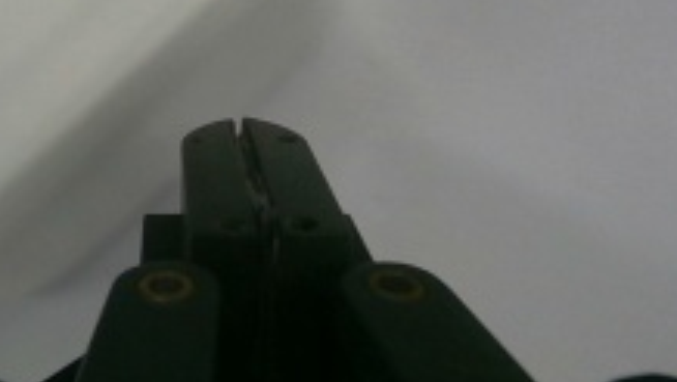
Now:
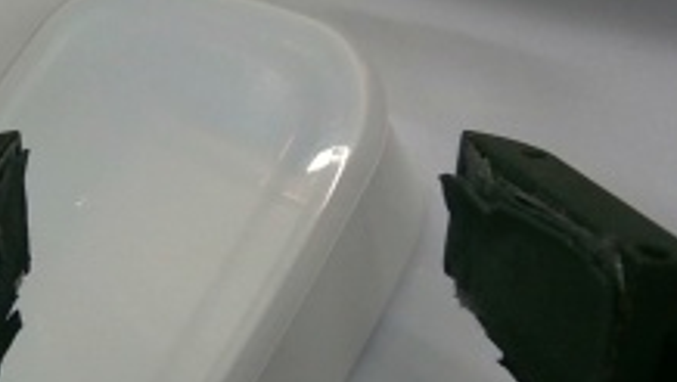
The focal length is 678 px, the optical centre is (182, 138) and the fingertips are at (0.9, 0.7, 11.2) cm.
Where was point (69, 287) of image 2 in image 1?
out of view
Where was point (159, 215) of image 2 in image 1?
out of view
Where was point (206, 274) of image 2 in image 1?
[53, 15]
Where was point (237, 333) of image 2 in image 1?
[75, 100]
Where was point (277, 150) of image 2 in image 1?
out of view
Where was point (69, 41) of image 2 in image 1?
out of view
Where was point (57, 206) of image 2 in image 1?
out of view
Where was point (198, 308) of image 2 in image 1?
[32, 52]
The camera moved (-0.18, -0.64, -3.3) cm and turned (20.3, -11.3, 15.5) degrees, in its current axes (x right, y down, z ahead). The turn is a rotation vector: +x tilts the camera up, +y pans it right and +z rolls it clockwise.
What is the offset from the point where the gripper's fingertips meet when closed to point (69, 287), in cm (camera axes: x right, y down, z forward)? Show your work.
Same point in image 1: out of view, so can't triangulate
Estimated depth ≈ 15.0 cm
Right of the camera = (x - centre x) · depth / focal length = (69 - 182) · 15.0 / 678 = -2.5 cm
Down from the camera = (y - centre y) · depth / focal length = (287 - 138) · 15.0 / 678 = 3.3 cm
Offset = (right, down, depth) - fingertips = (-2.5, 3.3, 15.0) - (0.9, 0.7, 11.2) = (-3.4, 2.6, 3.8) cm
Between the fingers? no
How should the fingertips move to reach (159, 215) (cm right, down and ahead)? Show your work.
Same point in image 1: out of view, so can't triangulate
Estimated depth ≈ 14.6 cm
Right of the camera = (x - centre x) · depth / focal length = (159 - 182) · 14.6 / 678 = -0.5 cm
Down from the camera = (y - centre y) · depth / focal length = (215 - 138) · 14.6 / 678 = 1.7 cm
Offset = (right, down, depth) - fingertips = (-0.5, 1.7, 14.6) - (0.9, 0.7, 11.2) = (-1.4, 1.0, 3.4) cm
Between the fingers? no
